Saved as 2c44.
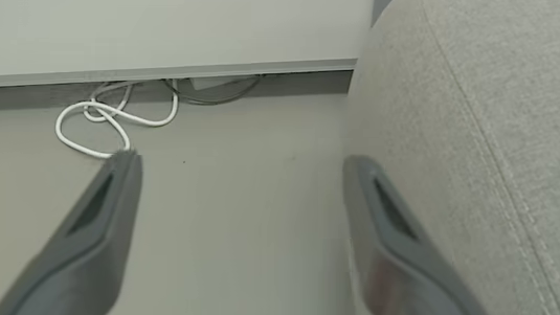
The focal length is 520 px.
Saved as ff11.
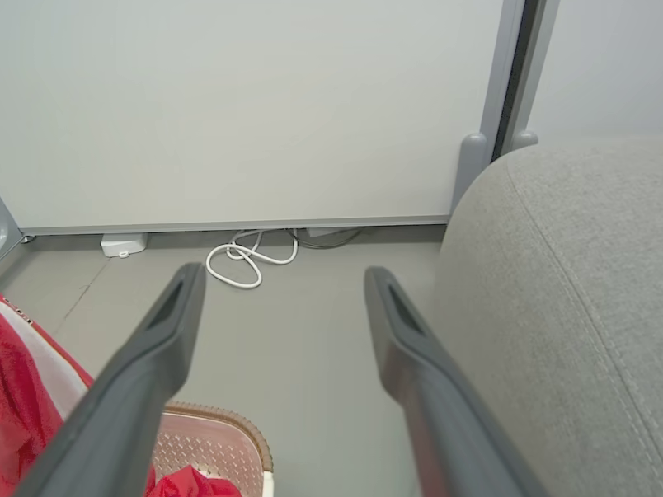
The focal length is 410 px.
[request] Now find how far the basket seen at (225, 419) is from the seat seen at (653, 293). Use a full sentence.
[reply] The real-world distance between the seat seen at (653, 293) and the basket seen at (225, 419) is approximately 35.2 cm.
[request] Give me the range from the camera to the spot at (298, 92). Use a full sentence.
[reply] Looking through the camera, the spot at (298, 92) is about 65.0 cm away.
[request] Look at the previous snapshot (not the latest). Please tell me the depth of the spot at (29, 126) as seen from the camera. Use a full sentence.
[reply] The camera sees the spot at (29, 126) at a depth of 78.6 cm.
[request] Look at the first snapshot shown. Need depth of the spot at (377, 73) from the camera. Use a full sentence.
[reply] Relative to the camera, the spot at (377, 73) sits at a depth of 38.5 cm.
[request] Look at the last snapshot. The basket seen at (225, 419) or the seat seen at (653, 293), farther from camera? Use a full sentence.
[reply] Given the basket seen at (225, 419) and the seat seen at (653, 293), the farther one from the lens is the basket.
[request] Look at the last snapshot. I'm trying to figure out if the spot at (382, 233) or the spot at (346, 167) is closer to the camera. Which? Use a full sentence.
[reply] Of the spot at (382, 233) and the spot at (346, 167), the shallower in depth is the spot at (346, 167).
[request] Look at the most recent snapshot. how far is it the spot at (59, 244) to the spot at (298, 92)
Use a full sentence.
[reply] The distance separating the spot at (59, 244) and the spot at (298, 92) is roughly 68.7 cm.
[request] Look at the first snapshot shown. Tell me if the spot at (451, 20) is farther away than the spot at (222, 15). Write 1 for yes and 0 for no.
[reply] 0
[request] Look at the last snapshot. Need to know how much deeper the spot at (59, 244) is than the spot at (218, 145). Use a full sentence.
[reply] With the spot at (218, 145) set to zero depth, the spot at (59, 244) sits at 19.1 cm.
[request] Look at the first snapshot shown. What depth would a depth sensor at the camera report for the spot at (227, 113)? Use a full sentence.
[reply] The picture puts the spot at (227, 113) at a depth of 81.2 cm.
